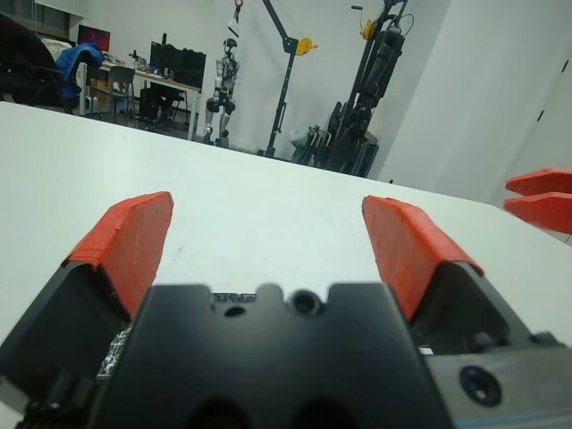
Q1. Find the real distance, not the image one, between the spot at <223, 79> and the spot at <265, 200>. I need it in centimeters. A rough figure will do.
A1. 244 cm

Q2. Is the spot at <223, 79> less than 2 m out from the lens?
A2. No

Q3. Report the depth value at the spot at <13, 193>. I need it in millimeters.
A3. 269 mm

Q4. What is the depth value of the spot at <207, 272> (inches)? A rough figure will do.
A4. 10 in

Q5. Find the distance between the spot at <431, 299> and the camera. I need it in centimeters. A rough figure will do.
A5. 8 cm

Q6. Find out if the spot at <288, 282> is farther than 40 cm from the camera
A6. No

